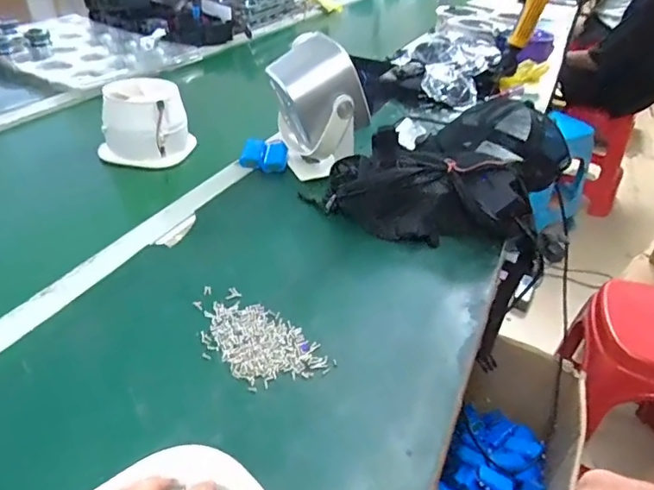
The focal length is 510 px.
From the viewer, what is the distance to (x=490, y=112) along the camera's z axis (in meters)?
0.83

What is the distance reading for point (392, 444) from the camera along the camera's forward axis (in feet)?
1.41

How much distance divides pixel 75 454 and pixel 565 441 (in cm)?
85.3

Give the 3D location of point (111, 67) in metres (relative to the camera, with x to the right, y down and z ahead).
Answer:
(-0.463, -0.382, 1.108)

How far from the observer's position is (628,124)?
1.98m

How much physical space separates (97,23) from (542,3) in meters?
1.11

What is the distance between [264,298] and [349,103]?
1.062ft

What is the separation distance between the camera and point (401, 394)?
47.3 cm

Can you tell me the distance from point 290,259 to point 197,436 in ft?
0.83

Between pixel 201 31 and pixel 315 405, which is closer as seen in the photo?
pixel 315 405

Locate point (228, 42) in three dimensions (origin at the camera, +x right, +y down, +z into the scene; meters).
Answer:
(-0.259, -0.531, 1.352)

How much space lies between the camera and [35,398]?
44.8cm

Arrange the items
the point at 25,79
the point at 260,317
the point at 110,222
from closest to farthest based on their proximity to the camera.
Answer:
the point at 260,317 → the point at 25,79 → the point at 110,222

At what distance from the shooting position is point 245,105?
1600mm

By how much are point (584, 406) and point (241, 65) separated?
1.26 metres

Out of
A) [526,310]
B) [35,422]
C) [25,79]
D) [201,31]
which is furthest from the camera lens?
[526,310]

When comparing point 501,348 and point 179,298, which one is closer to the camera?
point 179,298

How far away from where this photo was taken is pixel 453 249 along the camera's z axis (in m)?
0.65

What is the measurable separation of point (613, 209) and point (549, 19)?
2.823 ft

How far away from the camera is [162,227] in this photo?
2.157ft

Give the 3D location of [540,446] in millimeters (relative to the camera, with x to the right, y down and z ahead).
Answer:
(417, 393, 1005)

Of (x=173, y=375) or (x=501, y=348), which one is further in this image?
(x=501, y=348)

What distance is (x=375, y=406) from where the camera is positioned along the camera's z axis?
46.1 cm
